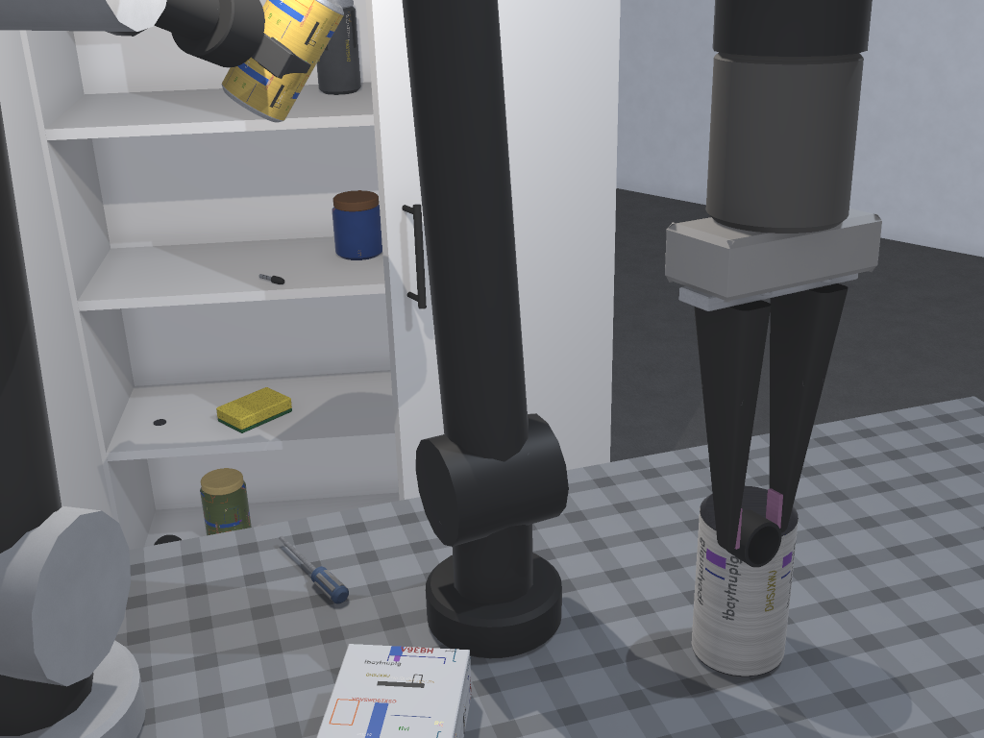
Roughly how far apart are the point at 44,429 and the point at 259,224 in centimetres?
130.6

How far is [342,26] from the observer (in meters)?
1.738

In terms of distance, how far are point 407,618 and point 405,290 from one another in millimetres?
725

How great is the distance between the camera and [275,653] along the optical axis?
2.760 ft

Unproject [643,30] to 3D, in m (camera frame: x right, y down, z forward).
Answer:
(0.508, -1.138, 3.838)

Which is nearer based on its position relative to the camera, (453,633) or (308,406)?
(453,633)

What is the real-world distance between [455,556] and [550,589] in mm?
75

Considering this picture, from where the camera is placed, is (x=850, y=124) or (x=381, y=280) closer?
(x=850, y=124)

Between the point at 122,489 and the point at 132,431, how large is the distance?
4.14 inches

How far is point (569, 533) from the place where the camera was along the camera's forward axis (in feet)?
3.206

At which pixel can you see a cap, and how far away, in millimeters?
(757, 539), 544 millimeters

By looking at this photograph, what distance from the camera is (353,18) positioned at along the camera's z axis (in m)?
1.748

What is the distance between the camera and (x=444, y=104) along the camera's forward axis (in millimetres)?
711

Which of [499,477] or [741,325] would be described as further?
[499,477]

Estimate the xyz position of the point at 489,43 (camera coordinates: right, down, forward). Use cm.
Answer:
(-0.1, -20.1, 70.7)

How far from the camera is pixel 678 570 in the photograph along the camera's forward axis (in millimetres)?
925

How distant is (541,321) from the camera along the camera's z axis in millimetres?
1711

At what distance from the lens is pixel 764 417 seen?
2481 millimetres
